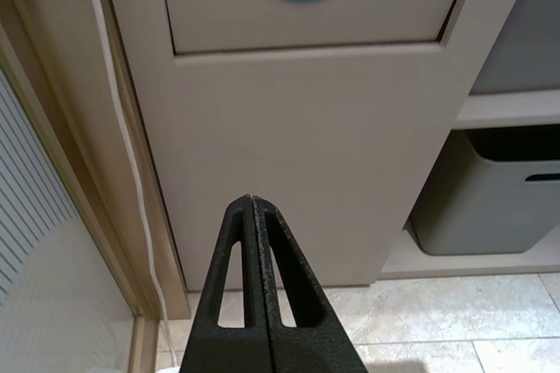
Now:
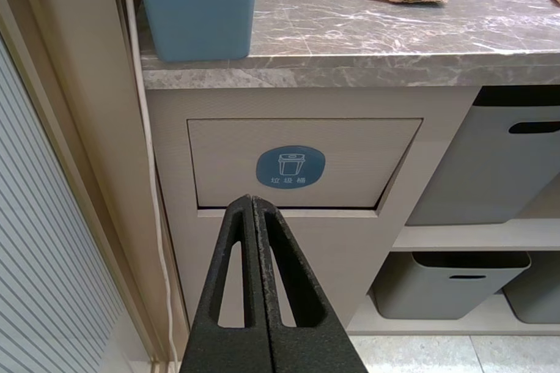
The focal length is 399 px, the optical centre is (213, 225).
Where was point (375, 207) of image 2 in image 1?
[438, 39]
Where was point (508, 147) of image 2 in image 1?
out of view
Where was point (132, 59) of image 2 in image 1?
out of view
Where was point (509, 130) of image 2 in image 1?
out of view
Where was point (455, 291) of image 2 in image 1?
[528, 205]
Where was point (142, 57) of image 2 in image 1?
out of view
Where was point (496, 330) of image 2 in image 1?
out of view
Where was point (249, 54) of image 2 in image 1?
out of view
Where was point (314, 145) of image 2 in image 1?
out of view
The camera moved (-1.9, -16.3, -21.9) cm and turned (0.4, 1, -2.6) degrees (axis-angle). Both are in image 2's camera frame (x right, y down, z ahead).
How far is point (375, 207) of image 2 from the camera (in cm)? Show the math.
In image 1: (438, 39)
Lens distortion: too large to triangulate
Depth by eye ≈ 66.1 cm
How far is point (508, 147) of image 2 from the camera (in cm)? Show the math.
In image 1: out of view, so can't triangulate
Depth by eye ≈ 59.1 cm
